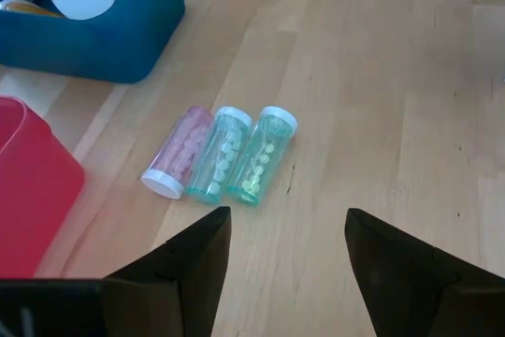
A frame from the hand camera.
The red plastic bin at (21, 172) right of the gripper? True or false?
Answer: False
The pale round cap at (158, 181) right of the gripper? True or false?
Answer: False
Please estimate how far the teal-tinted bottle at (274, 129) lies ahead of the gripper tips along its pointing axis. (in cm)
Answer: 10.2
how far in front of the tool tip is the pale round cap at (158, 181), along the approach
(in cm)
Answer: 7.8
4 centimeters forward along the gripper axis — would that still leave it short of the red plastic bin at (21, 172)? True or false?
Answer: True
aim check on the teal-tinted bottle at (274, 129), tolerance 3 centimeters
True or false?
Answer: True
